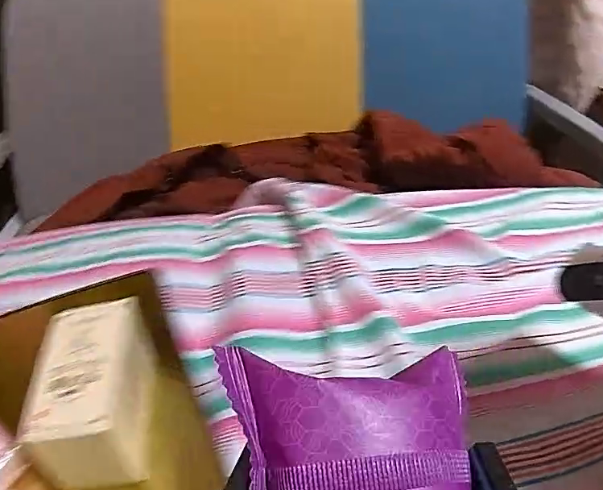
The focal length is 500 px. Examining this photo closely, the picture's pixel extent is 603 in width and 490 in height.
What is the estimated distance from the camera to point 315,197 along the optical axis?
48.7cm

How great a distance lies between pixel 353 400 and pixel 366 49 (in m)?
0.92

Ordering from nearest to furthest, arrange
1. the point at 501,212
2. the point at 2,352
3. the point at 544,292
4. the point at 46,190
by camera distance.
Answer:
the point at 2,352 < the point at 544,292 < the point at 501,212 < the point at 46,190

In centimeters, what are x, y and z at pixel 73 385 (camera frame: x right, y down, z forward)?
(-11.9, 6.7, 22.9)

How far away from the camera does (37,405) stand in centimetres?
21.9

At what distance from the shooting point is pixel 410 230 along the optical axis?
1.426 ft

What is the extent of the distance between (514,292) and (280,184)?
0.852 feet

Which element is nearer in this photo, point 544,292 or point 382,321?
point 382,321

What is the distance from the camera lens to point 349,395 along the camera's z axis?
10.6 cm

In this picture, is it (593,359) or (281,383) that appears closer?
(281,383)

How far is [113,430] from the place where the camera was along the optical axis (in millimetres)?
212

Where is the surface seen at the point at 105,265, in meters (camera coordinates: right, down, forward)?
(-0.174, 0.013, 0.418)

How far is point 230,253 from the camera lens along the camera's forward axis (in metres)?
0.41

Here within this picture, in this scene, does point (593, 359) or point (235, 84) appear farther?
point (235, 84)

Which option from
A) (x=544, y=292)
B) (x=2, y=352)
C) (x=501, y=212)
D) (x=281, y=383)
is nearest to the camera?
(x=281, y=383)

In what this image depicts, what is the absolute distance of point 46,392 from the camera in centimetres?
22.6

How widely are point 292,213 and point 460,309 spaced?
17.8cm

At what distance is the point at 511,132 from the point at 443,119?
1.433ft

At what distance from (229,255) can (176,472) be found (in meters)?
0.21

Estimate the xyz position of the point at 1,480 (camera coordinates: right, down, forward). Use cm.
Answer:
(-16.5, 11.5, 20.7)

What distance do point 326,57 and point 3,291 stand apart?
72.0cm

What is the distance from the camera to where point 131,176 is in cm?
71.1

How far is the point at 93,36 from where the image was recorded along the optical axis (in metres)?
0.87
